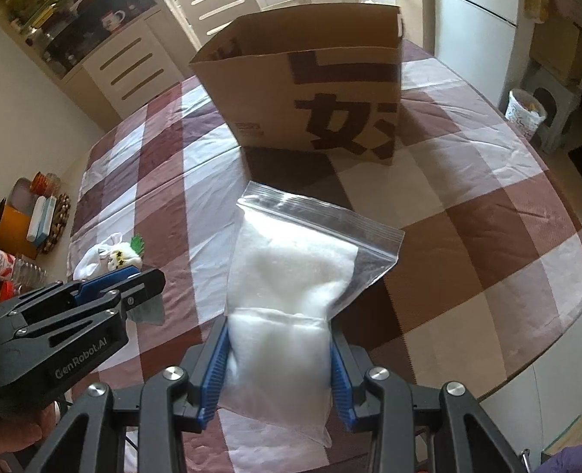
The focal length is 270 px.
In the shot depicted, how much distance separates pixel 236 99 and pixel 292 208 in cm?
22.7

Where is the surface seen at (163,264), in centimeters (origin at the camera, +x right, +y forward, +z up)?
(-17.5, 33.1, -3.8)

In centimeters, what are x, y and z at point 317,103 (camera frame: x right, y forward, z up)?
(2.9, 25.3, 14.0)

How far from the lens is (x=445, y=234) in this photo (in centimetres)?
25.7

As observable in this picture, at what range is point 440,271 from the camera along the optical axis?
24.3 cm

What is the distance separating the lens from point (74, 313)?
0.294ft

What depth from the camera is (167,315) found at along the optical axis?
0.298 metres

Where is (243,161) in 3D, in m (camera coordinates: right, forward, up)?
(-0.069, 0.371, 0.111)

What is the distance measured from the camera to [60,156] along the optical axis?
2.567ft

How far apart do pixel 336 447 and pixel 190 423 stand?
21.8 cm

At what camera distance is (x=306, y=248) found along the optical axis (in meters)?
0.112

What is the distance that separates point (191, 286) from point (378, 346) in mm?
227

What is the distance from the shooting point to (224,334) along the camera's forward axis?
0.321 ft

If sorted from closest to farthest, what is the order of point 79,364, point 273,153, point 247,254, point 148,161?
point 79,364 → point 247,254 → point 273,153 → point 148,161

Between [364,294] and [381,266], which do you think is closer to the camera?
[381,266]

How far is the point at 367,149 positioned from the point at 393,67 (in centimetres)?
12.7

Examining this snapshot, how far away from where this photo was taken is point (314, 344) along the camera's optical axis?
9.4 cm

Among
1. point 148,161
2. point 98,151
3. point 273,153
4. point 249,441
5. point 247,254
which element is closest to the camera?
point 247,254

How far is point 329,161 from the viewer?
333mm

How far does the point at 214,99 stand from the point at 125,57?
1072 millimetres

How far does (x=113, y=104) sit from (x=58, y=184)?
67.6cm

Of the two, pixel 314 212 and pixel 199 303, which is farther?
pixel 199 303

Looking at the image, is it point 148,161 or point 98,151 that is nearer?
point 148,161
